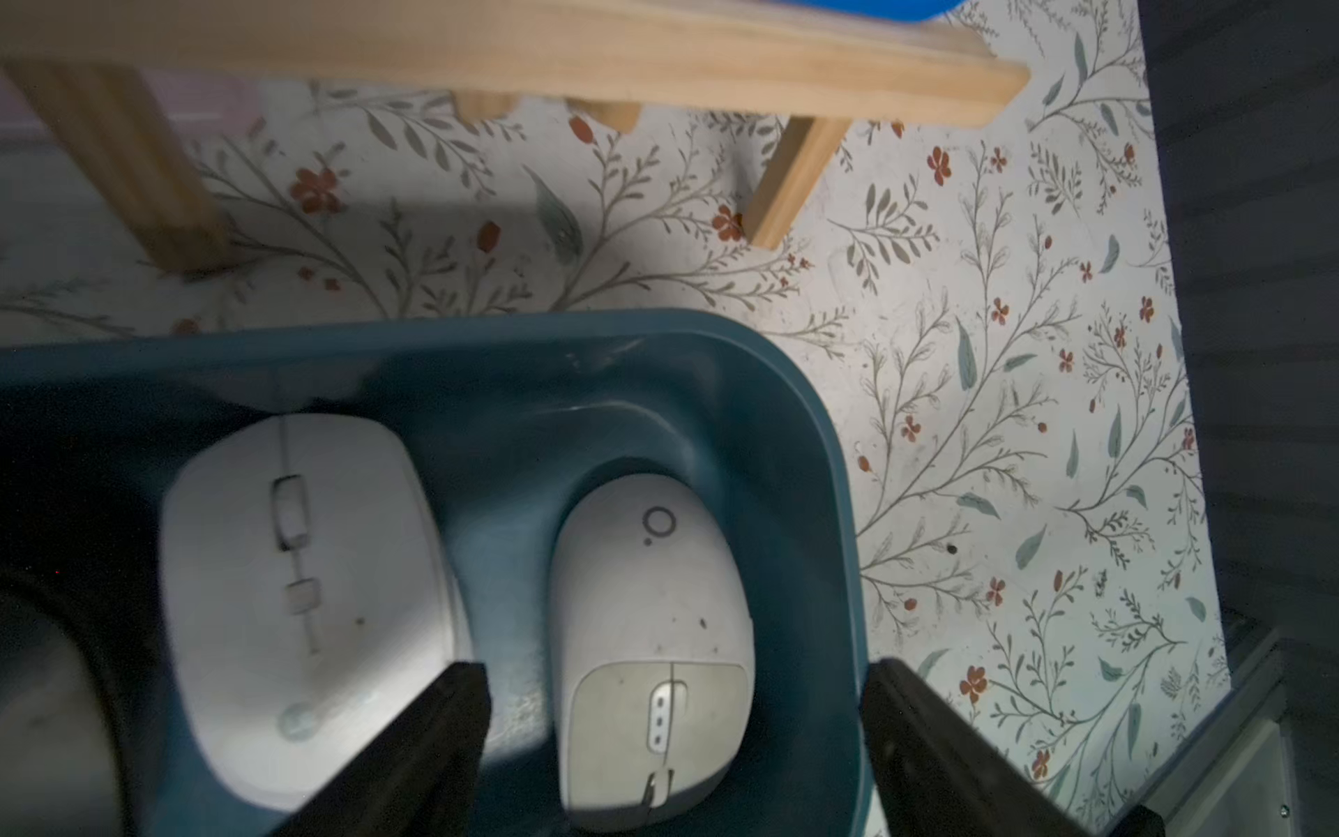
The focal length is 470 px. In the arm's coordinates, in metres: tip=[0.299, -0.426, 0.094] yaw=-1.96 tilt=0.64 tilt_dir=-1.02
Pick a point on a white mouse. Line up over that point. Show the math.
White mouse: pixel (314, 612)
Spot straight below the gripper: (615, 618)
Gap right in the picture ≈ -0.071 m
Gap up in the picture ≈ 0.009 m
Picture right, in the arm's axes = (cos(yaw), sin(yaw)) = (cos(-1.96), sin(-1.96)) = (-0.379, -0.925)
Picture up, in the arm's axes = (-sin(yaw), cos(yaw)) = (0.925, -0.379)
Move = gap right × picture right + gap up × picture up = -0.071 × (-0.379, -0.925) + 0.009 × (0.925, -0.379) = (0.035, 0.062) m
Goal = tip + move = (0.299, -0.426) + (0.035, 0.062) = (0.334, -0.364) m
Distance to move = √(0.035² + 0.062²) = 0.071 m
Lined up to begin with (within 0.02 m)? 0.071 ≥ 0.02, so no
